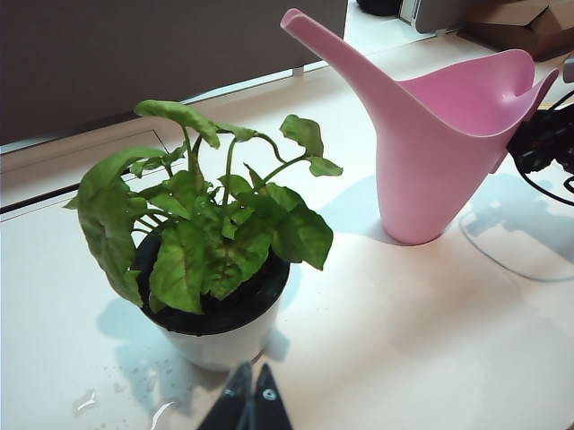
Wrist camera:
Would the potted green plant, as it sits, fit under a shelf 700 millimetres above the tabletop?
yes
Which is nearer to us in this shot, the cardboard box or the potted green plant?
the potted green plant
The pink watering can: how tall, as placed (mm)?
271 millimetres
